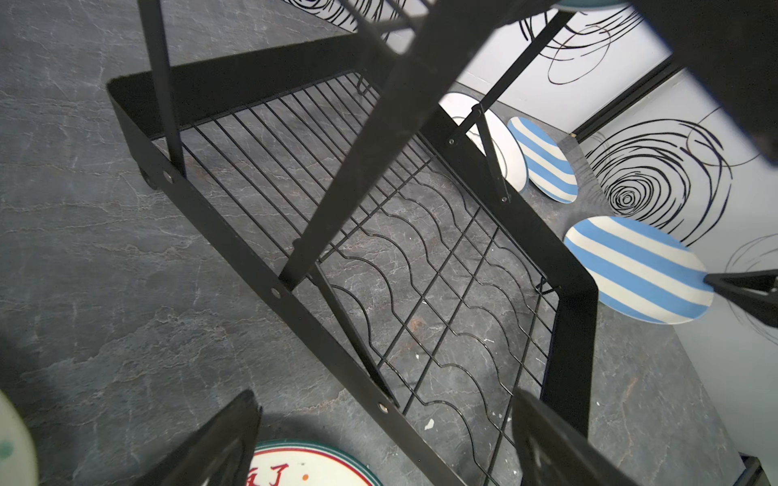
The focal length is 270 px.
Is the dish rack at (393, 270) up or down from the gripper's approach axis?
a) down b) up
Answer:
a)
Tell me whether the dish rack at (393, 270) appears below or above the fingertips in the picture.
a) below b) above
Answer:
b)
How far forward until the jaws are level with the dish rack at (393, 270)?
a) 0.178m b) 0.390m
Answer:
a)
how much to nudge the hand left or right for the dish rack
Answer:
0.007m right
